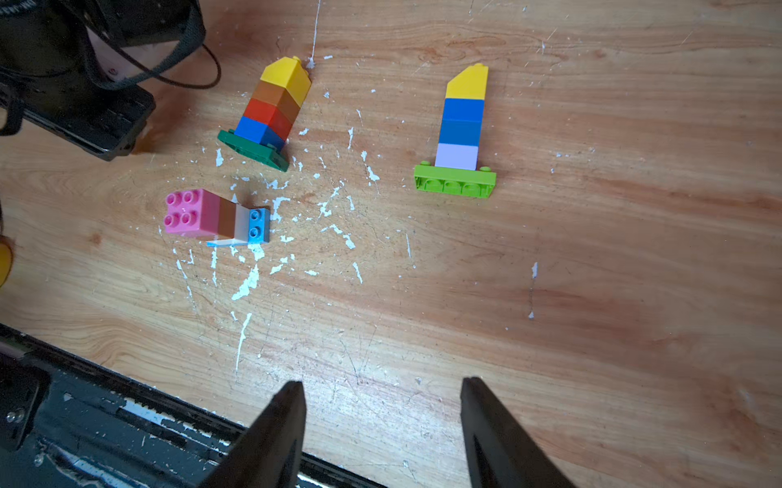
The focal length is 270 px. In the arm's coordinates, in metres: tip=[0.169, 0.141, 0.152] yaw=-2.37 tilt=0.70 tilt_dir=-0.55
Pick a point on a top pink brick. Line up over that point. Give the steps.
Top pink brick: at (191, 219)
Spot straight below the gripper: (417, 339)
Error right in the picture ≈ -0.166 m
Error up in the picture ≈ 0.085 m
Picture right, in the arm's axes = (cos(yaw), sin(yaw)) = (cos(-2.37), sin(-2.37)) = (-0.717, -0.697)
Picture up, in the arm's axes = (-sin(yaw), cos(yaw)) = (0.697, -0.717)
Move = error right * picture right + error up * picture up = -0.166 * (-0.717, -0.697) + 0.085 * (0.697, -0.717) = (0.178, 0.055) m
Goal = tip + move = (0.169, 0.141) + (0.178, 0.055) = (0.347, 0.196) m
Length of the move = sqrt(0.178^2 + 0.055^2) = 0.186 m
Lined up before moving (within 0.02 m)? 0.186 >= 0.02, so no
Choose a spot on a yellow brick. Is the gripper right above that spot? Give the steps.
Yellow brick: at (468, 85)
Spot straight below the gripper: (417, 339)
Error right in the picture ≈ 0.049 m
Error up in the picture ≈ 0.195 m
Picture right, in the arm's axes = (cos(yaw), sin(yaw)) = (cos(-2.37), sin(-2.37)) = (-0.717, -0.697)
Picture up, in the arm's axes = (-sin(yaw), cos(yaw)) = (0.697, -0.717)
Move = error right * picture right + error up * picture up = 0.049 * (-0.717, -0.697) + 0.195 * (0.697, -0.717) = (0.101, -0.174) m
Goal = tip + move = (0.169, 0.141) + (0.101, -0.174) = (0.270, -0.033) m
Length of the move = sqrt(0.101^2 + (-0.174)^2) = 0.201 m
Lined up (within 0.02 m)? 0.201 >= 0.02, so no
